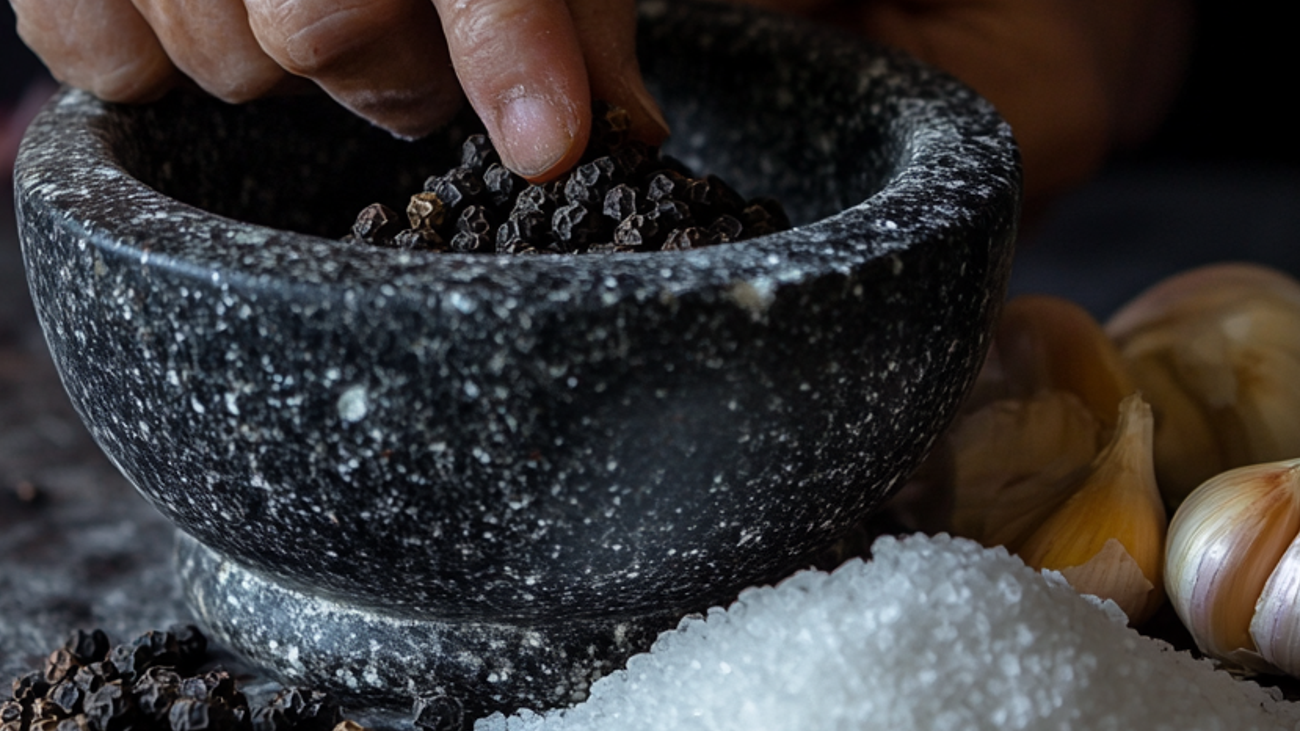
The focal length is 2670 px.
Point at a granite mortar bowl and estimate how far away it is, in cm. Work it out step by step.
Pixel: (513, 374)
Opposite edges: (88, 414), (1002, 294)
Span in the image = √((1002 - 88)² + (414 - 294)²) = 922 px
True span ≈ 13.8 cm
Distance = focal length × true span / span in the image = 2670 × 13.8 / 922 = 40.0 cm
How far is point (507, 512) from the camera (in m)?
0.390
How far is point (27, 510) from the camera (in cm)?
51.0
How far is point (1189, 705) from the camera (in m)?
0.397
